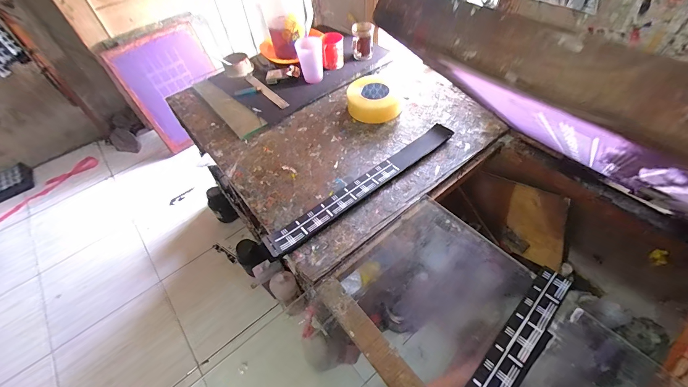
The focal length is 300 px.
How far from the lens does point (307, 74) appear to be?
2.992 feet

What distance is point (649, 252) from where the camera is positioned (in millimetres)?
748

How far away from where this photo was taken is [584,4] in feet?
1.940

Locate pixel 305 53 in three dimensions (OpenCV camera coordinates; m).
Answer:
(-0.111, -0.402, 0.870)

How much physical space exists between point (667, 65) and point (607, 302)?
0.985 m

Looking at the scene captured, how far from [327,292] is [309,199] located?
205 millimetres

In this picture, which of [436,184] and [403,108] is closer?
[436,184]

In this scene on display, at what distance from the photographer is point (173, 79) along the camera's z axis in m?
1.628

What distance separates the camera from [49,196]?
163.0 centimetres

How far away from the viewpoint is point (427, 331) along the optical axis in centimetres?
100.0

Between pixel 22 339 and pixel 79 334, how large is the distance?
8.00 inches

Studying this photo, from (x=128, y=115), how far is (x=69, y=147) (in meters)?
0.479

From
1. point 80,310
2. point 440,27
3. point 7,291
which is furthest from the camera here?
point 80,310

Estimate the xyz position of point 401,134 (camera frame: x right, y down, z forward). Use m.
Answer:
(0.143, -0.148, 0.756)

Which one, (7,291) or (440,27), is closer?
(440,27)

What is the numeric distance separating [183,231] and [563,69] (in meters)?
1.501

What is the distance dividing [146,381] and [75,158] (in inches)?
52.44

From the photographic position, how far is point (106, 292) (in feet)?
4.812

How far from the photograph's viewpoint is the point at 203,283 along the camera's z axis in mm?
1372

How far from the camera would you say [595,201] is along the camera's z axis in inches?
25.18

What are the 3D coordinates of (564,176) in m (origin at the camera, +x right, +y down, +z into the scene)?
(0.480, -0.038, 0.660)

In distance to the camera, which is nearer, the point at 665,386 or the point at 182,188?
the point at 665,386

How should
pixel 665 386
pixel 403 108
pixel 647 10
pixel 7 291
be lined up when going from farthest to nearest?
pixel 7 291 → pixel 403 108 → pixel 647 10 → pixel 665 386
